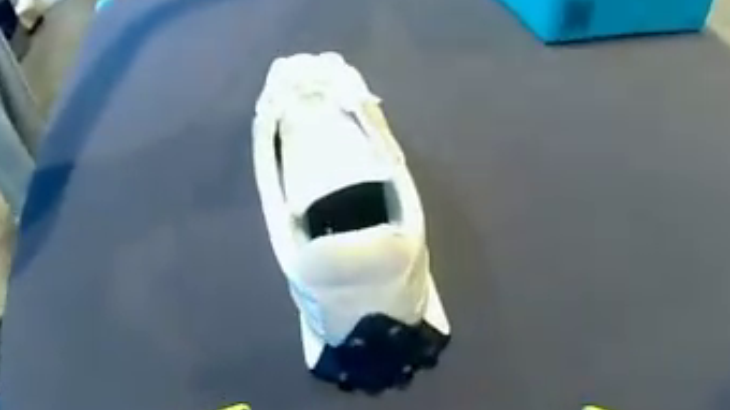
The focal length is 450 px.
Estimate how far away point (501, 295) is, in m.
0.312
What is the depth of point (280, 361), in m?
0.287
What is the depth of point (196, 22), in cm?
54.9
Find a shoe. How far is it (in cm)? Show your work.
Location: (338, 194)
Endpoints: (272, 238), (419, 201)
Size in the image = √((419 − 272)² + (238 − 201)²) = 152 px
Actual size ≈ 8.3 cm
Depth = focal length × actual size ÷ size in the image = 450 × 8.3 ÷ 152 = 24.6 cm
